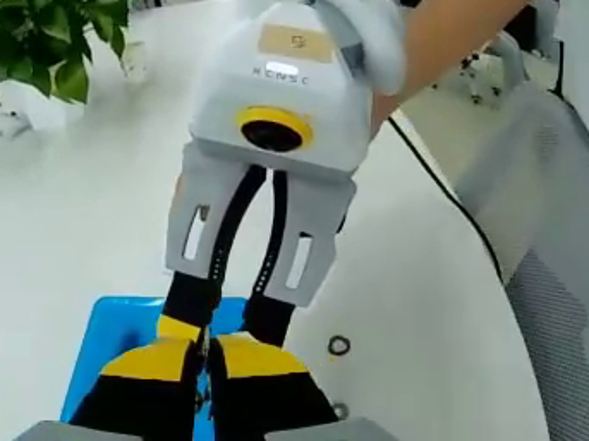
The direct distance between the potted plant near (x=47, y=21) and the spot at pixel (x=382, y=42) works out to 494mm.
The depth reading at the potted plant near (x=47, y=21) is 365mm.
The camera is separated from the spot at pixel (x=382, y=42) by 122mm.
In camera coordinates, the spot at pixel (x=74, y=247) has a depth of 350mm.
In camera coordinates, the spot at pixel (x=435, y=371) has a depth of 267mm.
